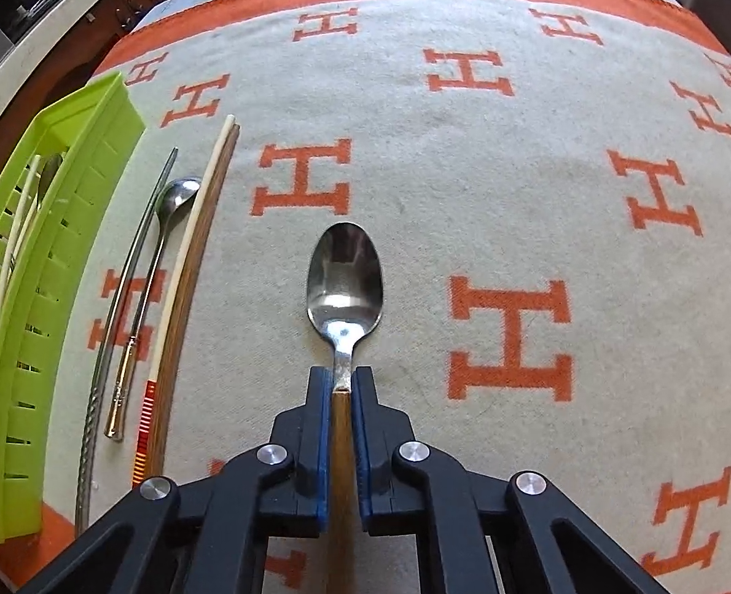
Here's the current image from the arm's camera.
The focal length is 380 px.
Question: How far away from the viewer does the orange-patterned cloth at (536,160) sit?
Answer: Maybe 15.3 centimetres.

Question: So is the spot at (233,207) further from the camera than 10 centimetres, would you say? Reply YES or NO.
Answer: YES

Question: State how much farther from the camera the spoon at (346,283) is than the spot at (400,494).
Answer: About 6.9 centimetres.

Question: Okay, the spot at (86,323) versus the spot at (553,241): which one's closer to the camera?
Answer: The nearer one is the spot at (553,241).

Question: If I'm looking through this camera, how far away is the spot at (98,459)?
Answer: The depth is 13.5 centimetres.

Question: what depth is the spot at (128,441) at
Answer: Roughly 13.6 centimetres from the viewpoint.

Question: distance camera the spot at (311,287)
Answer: Looks like 14.3 centimetres.

